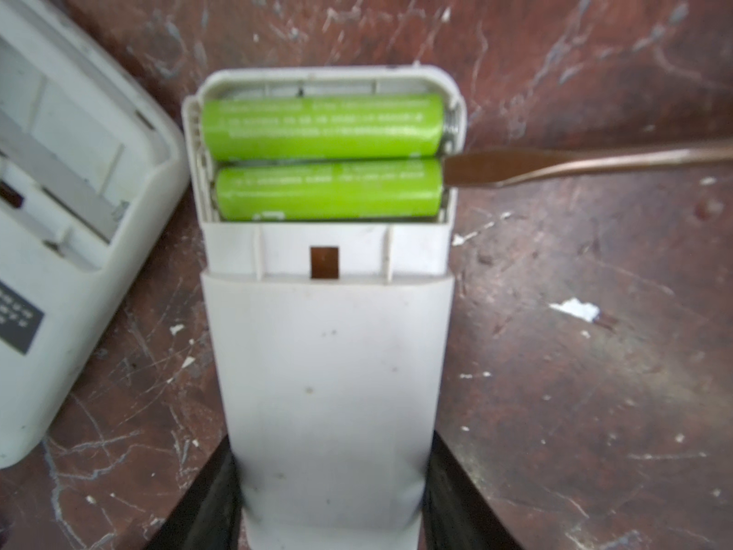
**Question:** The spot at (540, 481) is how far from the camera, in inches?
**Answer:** 4.0 inches

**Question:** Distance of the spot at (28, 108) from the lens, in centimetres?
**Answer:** 6.4 centimetres

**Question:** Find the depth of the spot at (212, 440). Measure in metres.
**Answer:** 0.103 metres

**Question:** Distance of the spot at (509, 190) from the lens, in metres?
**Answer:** 0.071 metres

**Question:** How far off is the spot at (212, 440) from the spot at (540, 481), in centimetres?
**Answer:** 10.8 centimetres

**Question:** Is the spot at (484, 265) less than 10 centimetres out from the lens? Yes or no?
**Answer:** yes

